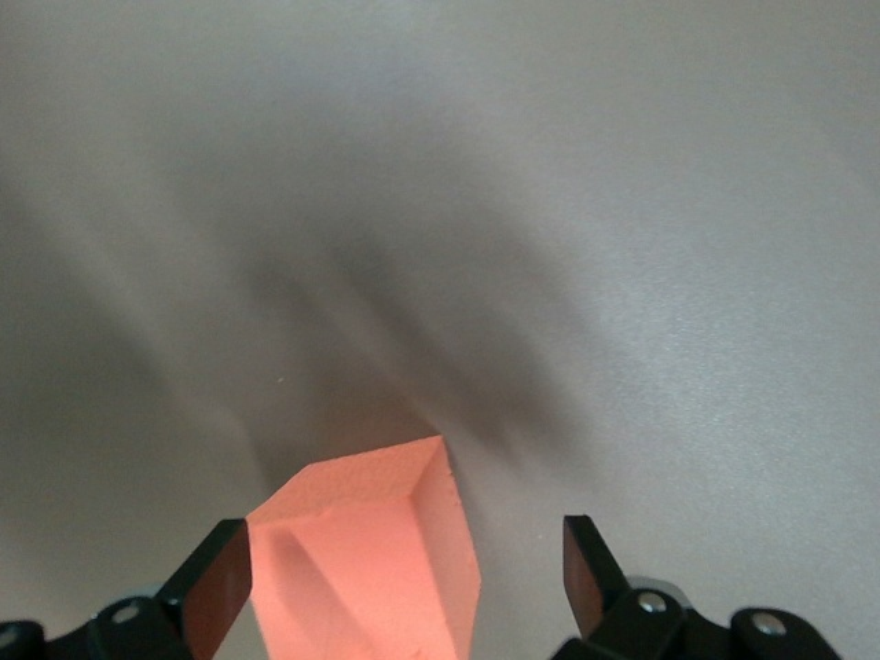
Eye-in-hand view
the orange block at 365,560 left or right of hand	Left
